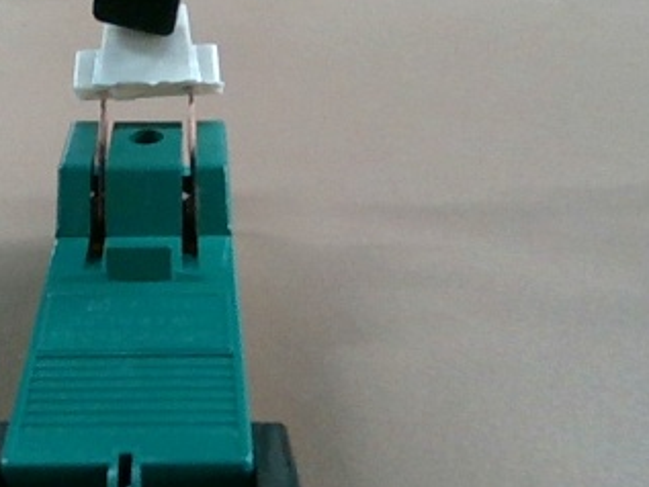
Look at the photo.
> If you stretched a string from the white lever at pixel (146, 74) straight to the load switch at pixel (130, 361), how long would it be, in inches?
3.2 in
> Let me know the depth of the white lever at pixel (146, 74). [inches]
7.8 in
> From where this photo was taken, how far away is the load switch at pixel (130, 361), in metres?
0.150 m
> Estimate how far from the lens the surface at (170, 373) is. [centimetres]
14.9 cm
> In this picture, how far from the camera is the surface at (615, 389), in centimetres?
20.1 cm
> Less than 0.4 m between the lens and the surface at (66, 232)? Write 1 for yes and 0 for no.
1
